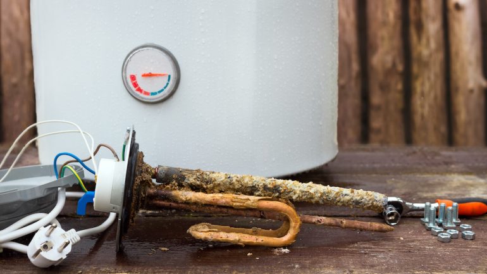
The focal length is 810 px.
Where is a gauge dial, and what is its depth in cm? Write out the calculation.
Location: (150, 73)
Edges: (133, 49), (168, 97)
Apparent size = √((168 − 133)² + (97 − 49)²) = 59 px
Real size ≈ 7.1 cm
Depth = focal length × real size ÷ apparent size = 810 × 7.1 ÷ 59 = 97.5 cm
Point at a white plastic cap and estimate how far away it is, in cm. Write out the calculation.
Location: (110, 186)
Edges: (106, 211), (114, 159)
Apparent size = √((114 − 106)² + (211 − 159)²) = 53 px
Real size ≈ 5.3 cm
Depth = focal length × real size ÷ apparent size = 810 × 5.3 ÷ 53 = 81.0 cm
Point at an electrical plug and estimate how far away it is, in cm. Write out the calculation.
Location: (51, 245)
Edges: (28, 258), (75, 231)
Apparent size = √((75 − 28)² + (258 − 231)²) = 54 px
Real size ≈ 5.3 cm
Depth = focal length × real size ÷ apparent size = 810 × 5.3 ÷ 54 = 79.5 cm
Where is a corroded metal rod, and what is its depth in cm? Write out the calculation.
Location: (268, 215)
Edges: (147, 202), (393, 228)
Apparent size = √((393 − 147)² + (228 − 202)²) = 247 px
Real size ≈ 26.7 cm
Depth = focal length × real size ÷ apparent size = 810 × 26.7 ÷ 247 = 87.6 cm
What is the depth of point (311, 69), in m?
1.05
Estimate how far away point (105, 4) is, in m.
0.96
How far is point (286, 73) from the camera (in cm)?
101.8
